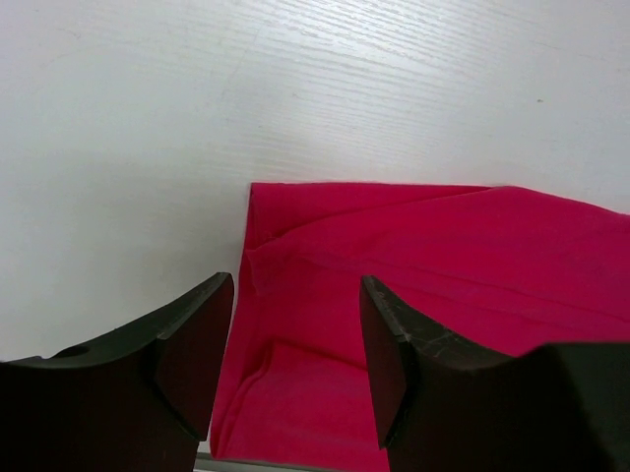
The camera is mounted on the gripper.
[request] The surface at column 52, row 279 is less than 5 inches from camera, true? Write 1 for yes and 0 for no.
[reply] 0
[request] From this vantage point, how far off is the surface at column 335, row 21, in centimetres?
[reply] 20.5 centimetres
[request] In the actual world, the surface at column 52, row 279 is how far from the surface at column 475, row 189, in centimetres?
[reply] 27.0 centimetres
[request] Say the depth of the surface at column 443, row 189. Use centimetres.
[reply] 23.8 centimetres
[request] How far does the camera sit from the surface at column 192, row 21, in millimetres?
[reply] 200 millimetres
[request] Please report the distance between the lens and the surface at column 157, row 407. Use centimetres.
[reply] 7.9 centimetres
